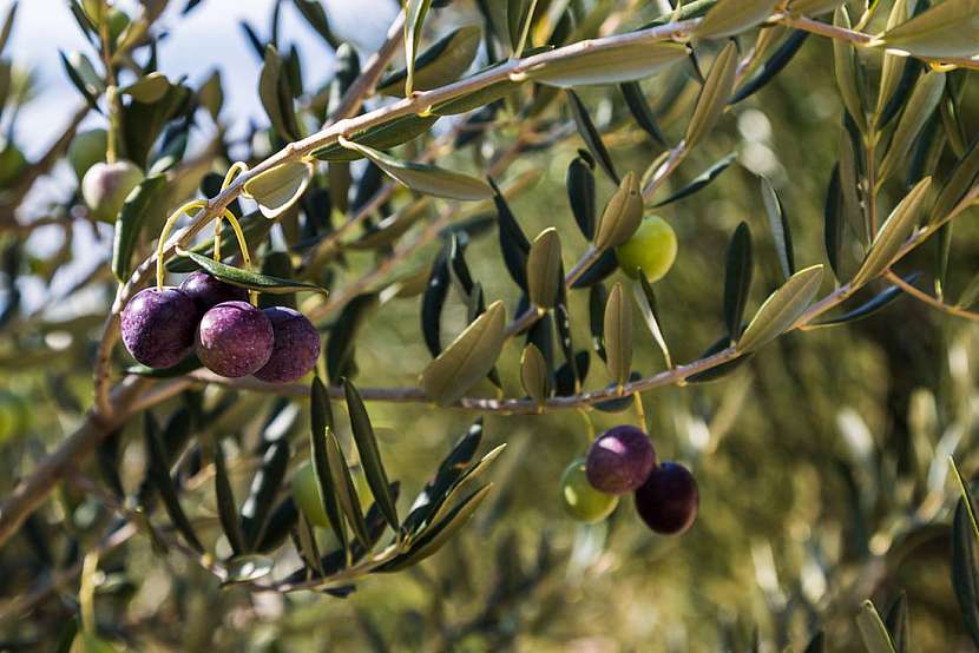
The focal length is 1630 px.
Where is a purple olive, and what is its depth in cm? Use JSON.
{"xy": [159, 327], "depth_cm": 36.2}
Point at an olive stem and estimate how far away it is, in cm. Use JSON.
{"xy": [169, 228], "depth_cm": 35.1}
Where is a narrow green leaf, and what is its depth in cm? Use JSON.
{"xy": [323, 457], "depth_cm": 43.4}
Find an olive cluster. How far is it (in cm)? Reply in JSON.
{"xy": [218, 330], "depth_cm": 35.5}
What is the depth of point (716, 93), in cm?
43.7
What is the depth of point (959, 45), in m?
0.362
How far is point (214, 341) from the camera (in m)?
0.354
